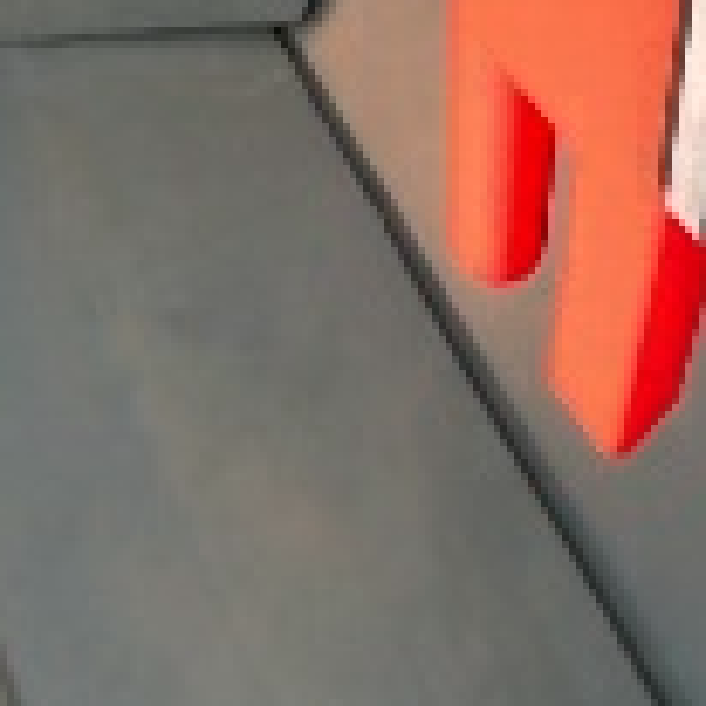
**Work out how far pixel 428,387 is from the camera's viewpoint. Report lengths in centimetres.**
45.7 cm.

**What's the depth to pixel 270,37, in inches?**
20.7 in.

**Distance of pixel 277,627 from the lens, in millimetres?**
433 mm.

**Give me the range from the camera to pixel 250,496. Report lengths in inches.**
17.8 in.

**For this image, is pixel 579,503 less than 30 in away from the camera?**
Yes.

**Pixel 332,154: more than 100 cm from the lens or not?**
No.

